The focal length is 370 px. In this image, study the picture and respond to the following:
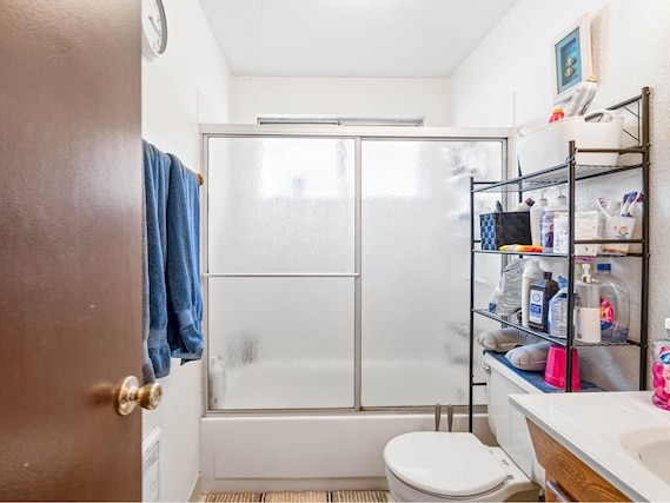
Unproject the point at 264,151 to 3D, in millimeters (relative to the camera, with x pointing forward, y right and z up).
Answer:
(1783, -350, 491)

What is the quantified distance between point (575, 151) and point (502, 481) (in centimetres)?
108

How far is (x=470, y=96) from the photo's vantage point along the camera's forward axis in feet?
7.54

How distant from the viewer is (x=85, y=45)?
0.52 m

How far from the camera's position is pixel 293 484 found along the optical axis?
176 cm

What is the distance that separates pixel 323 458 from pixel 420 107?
2312 millimetres

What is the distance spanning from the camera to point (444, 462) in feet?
4.48

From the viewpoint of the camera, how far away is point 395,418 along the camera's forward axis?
180 centimetres

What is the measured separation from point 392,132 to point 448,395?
135cm

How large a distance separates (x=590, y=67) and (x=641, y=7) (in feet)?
0.65

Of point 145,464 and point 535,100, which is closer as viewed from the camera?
point 145,464

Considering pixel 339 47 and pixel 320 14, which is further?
pixel 339 47

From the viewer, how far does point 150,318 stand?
999mm

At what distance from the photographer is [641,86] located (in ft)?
3.69

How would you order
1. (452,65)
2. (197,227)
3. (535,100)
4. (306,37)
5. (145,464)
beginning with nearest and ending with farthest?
(145,464) < (197,227) < (535,100) < (306,37) < (452,65)

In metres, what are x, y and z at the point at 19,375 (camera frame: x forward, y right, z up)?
(0.42, -0.37, -0.15)

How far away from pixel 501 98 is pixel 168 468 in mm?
2265

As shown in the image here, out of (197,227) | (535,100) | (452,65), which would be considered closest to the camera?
(197,227)

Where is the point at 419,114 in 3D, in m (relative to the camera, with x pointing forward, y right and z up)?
(2.66, 0.60, 0.98)

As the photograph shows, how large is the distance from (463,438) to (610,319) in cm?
77

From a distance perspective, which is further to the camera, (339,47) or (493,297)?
(339,47)

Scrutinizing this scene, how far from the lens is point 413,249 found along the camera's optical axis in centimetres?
185

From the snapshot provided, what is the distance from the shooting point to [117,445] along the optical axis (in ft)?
1.94
